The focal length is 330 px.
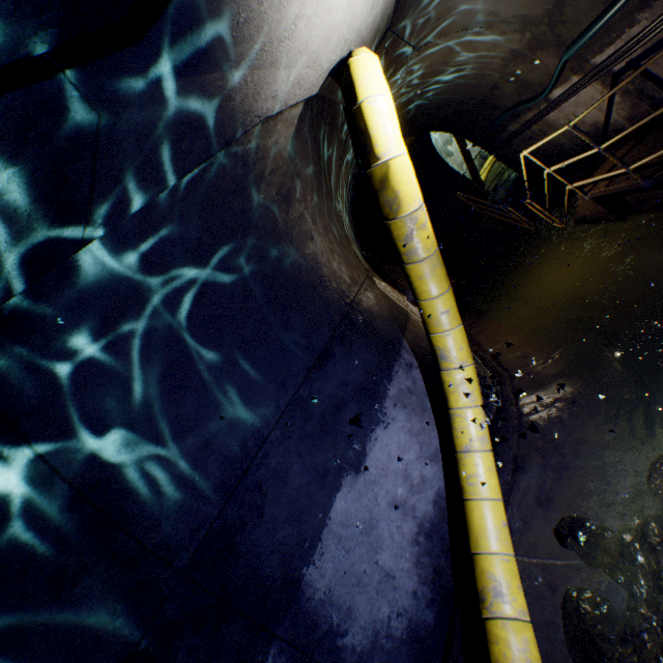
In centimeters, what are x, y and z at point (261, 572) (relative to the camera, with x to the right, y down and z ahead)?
(-61, 210, 289)

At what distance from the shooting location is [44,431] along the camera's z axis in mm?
2076

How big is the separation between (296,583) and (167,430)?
1.79 meters

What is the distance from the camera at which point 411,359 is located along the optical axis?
4.43m

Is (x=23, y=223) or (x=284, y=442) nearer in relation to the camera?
(x=23, y=223)

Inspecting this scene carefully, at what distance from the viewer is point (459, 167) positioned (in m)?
17.3

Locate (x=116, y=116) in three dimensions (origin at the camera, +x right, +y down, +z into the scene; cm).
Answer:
(-99, -99, 152)

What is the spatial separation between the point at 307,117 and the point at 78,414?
3.51m

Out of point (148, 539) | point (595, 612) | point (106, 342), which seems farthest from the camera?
point (595, 612)

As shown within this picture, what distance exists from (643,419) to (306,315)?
3702 mm

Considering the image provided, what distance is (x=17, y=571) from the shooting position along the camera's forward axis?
77.5 inches

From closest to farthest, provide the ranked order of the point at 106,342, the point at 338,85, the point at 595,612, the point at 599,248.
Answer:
the point at 106,342
the point at 595,612
the point at 338,85
the point at 599,248

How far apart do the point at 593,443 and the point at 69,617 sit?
4871mm

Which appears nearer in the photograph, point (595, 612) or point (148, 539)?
point (148, 539)

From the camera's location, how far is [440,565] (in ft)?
11.5

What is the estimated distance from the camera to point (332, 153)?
4.83 meters

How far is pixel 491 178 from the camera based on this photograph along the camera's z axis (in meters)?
16.9

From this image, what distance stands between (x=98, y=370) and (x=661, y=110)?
585 centimetres

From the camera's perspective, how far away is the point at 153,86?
160 cm

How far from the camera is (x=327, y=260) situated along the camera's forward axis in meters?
4.38

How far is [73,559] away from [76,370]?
1264mm

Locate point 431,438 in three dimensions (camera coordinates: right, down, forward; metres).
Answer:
(1.21, 1.30, 4.00)

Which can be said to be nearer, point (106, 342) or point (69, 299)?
point (69, 299)
